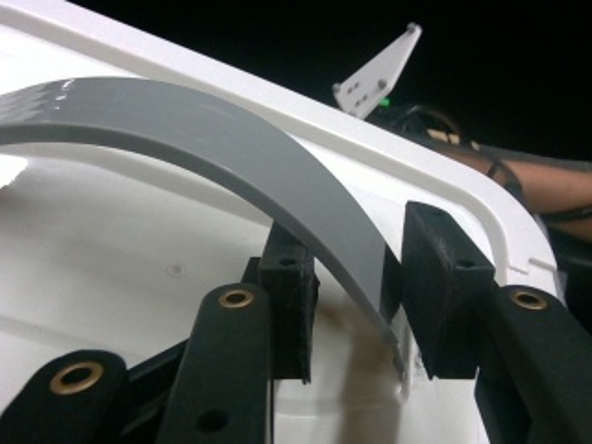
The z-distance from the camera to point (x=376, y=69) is 31.8 centimetres.
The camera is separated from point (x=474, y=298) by 7.4 centimetres.
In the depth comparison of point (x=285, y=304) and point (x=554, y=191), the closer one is point (x=285, y=304).
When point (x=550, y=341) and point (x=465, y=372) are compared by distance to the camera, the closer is point (x=550, y=341).
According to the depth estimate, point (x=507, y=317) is 6.5 centimetres from the camera.
